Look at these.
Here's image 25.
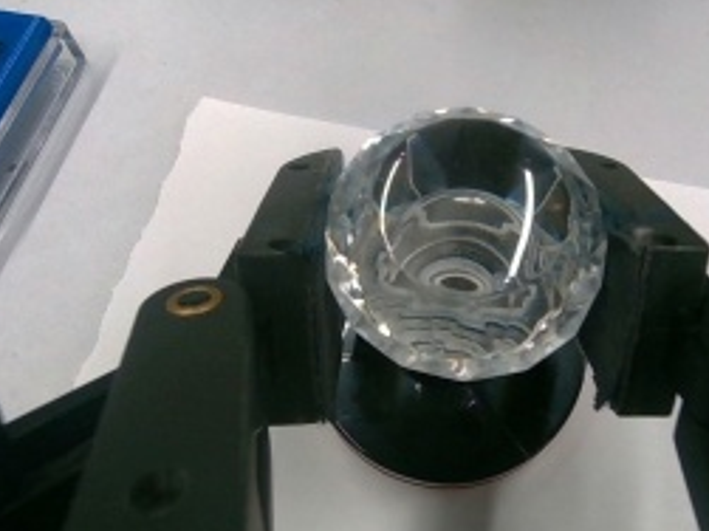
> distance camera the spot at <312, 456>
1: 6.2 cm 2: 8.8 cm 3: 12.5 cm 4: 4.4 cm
3: 12.5 cm
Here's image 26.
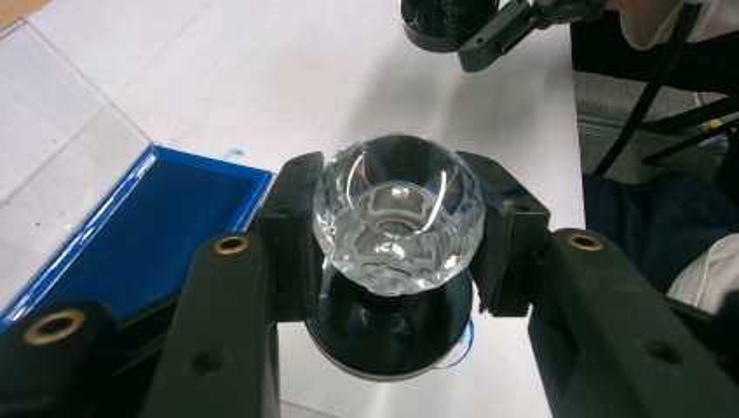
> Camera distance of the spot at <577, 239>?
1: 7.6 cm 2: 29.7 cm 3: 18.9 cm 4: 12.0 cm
1: 7.6 cm
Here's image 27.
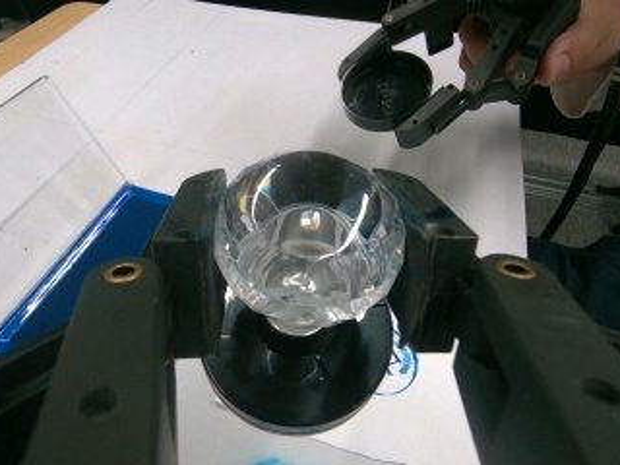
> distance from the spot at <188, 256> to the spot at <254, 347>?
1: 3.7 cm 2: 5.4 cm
1: 3.7 cm
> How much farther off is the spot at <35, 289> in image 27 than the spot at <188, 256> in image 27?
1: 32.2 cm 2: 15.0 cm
2: 15.0 cm
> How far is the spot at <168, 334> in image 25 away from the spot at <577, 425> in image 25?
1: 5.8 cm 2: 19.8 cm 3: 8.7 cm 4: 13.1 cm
3: 8.7 cm
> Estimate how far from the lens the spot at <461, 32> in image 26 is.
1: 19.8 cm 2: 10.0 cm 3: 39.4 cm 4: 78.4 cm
1: 19.8 cm
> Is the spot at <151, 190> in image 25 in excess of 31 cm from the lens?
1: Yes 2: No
2: No
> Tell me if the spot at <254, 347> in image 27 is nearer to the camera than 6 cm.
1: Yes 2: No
2: No
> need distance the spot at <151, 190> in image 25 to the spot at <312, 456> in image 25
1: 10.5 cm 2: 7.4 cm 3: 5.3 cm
2: 7.4 cm
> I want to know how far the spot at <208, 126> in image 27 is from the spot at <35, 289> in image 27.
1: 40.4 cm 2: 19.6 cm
2: 19.6 cm
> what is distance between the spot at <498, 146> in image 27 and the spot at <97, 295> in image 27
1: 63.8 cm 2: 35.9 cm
2: 35.9 cm
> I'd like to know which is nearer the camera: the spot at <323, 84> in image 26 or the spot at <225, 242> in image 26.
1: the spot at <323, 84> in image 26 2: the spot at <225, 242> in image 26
2: the spot at <225, 242> in image 26
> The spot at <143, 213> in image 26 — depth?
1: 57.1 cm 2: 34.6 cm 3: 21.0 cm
3: 21.0 cm
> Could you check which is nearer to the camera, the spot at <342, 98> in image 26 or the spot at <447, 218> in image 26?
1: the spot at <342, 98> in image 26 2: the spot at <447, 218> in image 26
2: the spot at <447, 218> in image 26
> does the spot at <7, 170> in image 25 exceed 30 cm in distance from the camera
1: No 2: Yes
1: No
